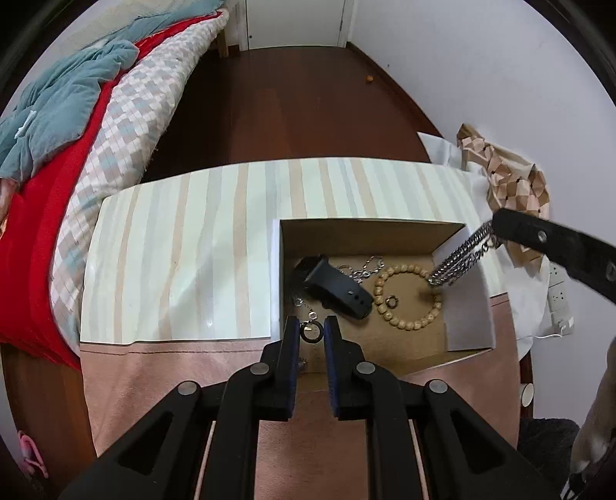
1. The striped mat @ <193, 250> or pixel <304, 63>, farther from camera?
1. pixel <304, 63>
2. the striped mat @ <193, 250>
1
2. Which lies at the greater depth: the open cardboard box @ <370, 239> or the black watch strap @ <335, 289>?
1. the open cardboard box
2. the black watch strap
1
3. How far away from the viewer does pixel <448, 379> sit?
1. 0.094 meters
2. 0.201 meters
2
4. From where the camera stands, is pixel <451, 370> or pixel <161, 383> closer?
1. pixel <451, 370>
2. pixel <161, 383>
2
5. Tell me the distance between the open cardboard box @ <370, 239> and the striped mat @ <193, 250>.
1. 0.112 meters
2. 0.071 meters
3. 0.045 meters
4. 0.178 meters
4
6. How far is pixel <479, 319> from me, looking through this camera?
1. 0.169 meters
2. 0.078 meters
1
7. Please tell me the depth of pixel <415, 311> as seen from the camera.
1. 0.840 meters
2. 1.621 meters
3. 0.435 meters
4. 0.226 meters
4
